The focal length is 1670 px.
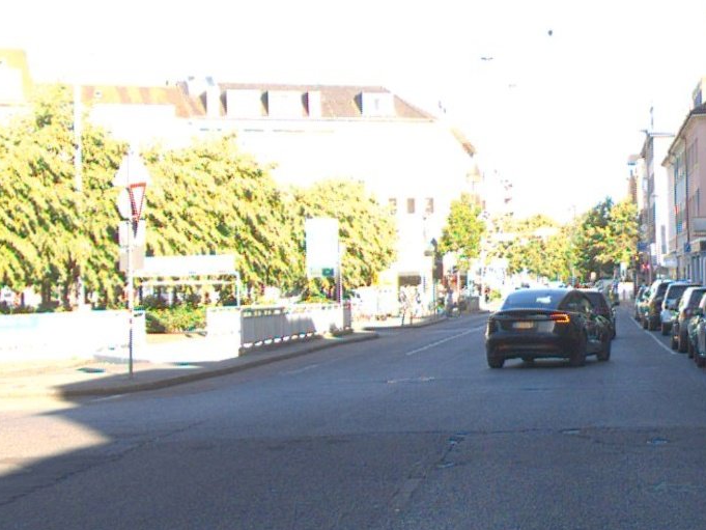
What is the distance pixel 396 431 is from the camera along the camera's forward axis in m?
17.7

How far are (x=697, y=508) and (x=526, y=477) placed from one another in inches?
90.6

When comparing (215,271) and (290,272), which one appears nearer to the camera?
(215,271)

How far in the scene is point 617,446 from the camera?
1538 centimetres

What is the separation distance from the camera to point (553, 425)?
17921mm

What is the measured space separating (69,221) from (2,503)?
156 ft

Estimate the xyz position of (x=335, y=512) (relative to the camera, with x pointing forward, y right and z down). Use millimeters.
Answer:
(11552, -113, 1610)

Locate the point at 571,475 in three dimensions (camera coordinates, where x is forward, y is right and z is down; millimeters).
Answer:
(13173, 1717, 1593)

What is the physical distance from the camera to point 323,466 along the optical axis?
14.8 metres

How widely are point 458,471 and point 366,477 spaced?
777mm

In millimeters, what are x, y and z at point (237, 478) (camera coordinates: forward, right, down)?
(14088, -930, 1672)

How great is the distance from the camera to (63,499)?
13.6m

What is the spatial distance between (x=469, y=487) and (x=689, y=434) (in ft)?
15.3

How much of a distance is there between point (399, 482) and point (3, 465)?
16.3ft

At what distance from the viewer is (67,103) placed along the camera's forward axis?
6286cm

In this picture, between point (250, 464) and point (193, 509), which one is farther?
point (250, 464)

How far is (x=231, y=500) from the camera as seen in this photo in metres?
12.5

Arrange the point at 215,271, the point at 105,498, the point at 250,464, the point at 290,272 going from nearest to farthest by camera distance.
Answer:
1. the point at 105,498
2. the point at 250,464
3. the point at 215,271
4. the point at 290,272

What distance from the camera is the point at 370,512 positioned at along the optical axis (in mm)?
11475

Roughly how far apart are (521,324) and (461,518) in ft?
64.8

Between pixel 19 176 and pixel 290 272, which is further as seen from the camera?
pixel 290 272

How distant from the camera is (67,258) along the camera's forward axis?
59.9 meters

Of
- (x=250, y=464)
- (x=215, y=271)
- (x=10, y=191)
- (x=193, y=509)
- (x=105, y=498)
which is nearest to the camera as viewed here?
(x=193, y=509)
